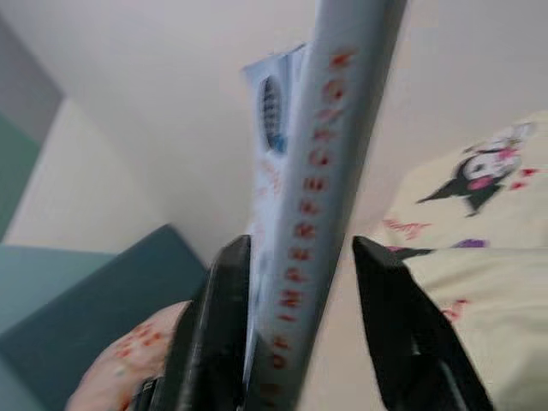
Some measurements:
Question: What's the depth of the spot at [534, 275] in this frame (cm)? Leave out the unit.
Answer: 32.0

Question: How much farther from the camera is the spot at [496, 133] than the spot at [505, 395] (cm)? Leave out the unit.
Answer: 50.3

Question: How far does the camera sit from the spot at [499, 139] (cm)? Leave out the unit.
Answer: 73.3

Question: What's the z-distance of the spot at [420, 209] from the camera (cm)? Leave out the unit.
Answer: 77.1

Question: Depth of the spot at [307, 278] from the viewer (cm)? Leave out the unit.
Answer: 7.7

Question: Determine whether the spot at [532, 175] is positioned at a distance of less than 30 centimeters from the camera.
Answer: No

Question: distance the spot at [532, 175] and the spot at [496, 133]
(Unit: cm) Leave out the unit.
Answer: 21.0

